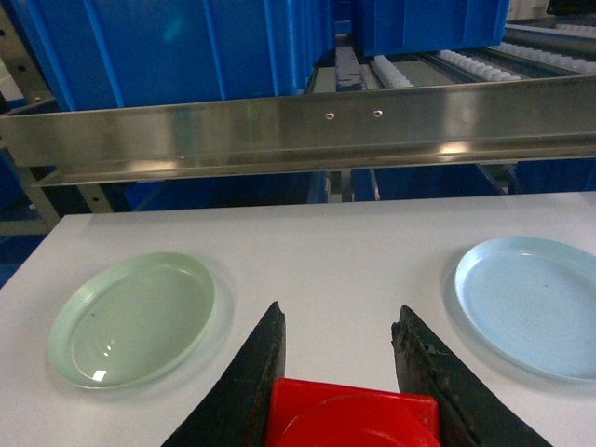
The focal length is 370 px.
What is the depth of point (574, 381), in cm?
32.4
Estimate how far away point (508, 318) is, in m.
0.39
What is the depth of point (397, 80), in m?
0.54
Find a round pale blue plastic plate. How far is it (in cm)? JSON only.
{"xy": [533, 303], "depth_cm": 39.9}
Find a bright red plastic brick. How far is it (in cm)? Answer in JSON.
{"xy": [354, 418], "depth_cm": 6.5}
